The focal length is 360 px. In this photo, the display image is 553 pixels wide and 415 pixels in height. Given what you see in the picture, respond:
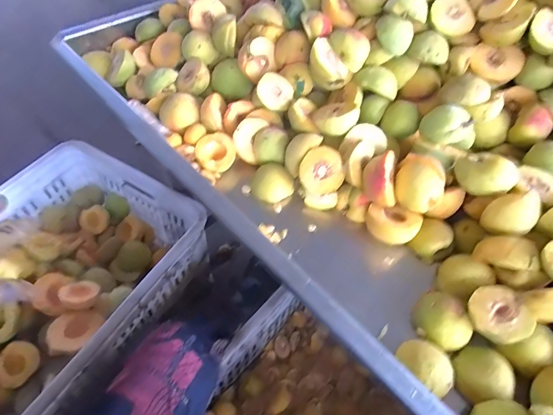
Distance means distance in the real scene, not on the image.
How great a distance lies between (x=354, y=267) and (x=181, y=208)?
36.8 centimetres

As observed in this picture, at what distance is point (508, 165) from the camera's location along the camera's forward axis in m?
0.414

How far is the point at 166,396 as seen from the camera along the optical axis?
32.4cm

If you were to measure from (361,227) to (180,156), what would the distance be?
268mm

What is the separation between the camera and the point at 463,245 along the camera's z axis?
1.493 feet

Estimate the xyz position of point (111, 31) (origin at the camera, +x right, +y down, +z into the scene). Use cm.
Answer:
(-31.7, -33.7, 69.7)

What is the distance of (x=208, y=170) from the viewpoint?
50.5cm

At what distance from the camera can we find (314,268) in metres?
0.442

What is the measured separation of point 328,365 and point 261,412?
0.131m

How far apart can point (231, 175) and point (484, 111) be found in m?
0.357

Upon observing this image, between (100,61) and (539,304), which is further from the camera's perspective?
(100,61)

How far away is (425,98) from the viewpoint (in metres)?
0.552

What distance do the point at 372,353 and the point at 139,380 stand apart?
21.1 centimetres

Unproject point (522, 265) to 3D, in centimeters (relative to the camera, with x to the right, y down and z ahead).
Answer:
(26.0, 6.2, 38.6)

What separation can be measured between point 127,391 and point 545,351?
40.0cm

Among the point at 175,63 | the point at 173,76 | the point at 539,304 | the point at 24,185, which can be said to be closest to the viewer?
the point at 539,304

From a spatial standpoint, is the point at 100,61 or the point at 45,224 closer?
the point at 100,61

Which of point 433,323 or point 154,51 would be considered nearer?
point 433,323

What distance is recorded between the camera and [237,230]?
422mm

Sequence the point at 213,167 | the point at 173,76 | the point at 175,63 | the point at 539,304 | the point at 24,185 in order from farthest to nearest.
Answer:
1. the point at 24,185
2. the point at 175,63
3. the point at 173,76
4. the point at 213,167
5. the point at 539,304

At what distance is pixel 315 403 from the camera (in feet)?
1.848

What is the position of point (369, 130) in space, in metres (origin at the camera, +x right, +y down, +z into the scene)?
(0.125, -0.103, 0.490)

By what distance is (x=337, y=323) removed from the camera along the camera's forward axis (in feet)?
1.160
